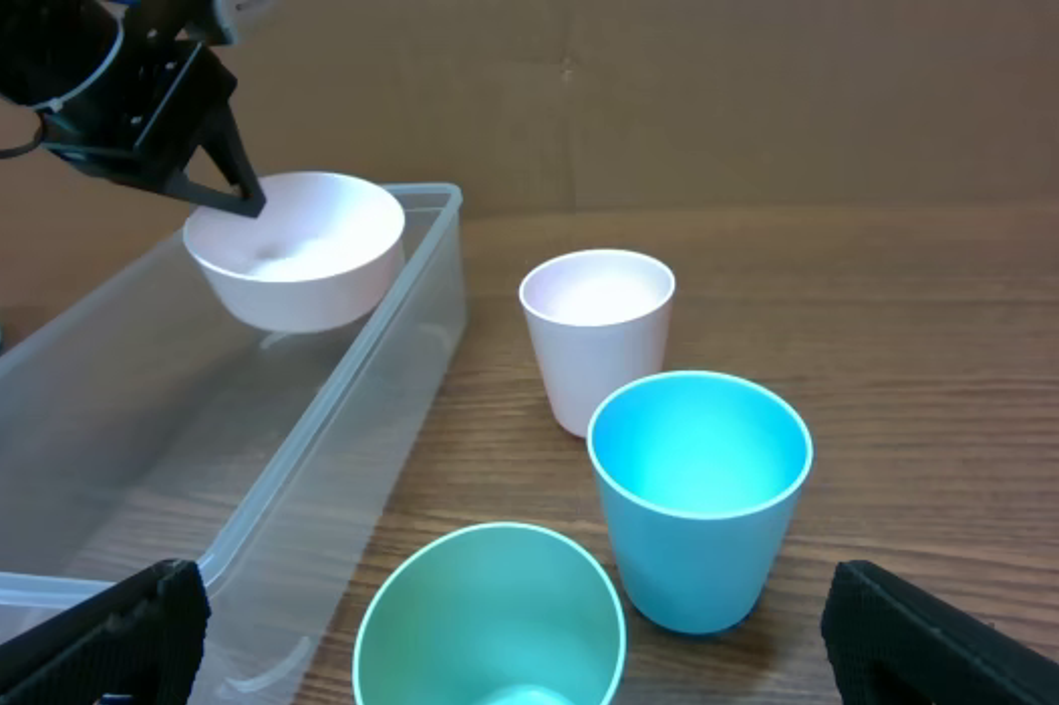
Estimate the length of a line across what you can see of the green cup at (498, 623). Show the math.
Actual span ≈ 7.4 cm
Endpoints: (363, 623), (623, 623)
Span in pixels = 623 - 363 = 260 px
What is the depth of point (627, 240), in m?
0.555
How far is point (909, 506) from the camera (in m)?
0.295
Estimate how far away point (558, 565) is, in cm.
20.6
